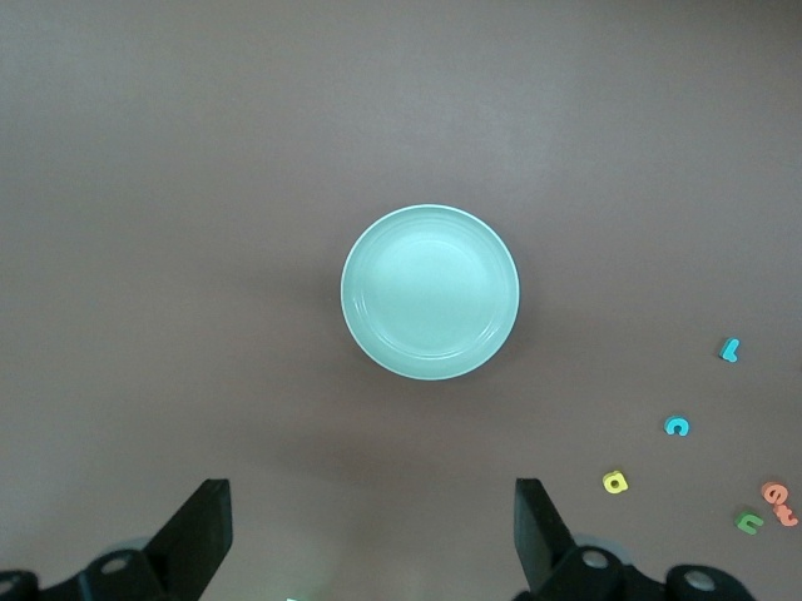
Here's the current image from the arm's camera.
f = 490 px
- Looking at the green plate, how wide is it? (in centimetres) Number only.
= 19.5
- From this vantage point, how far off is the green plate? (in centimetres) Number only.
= 54.9
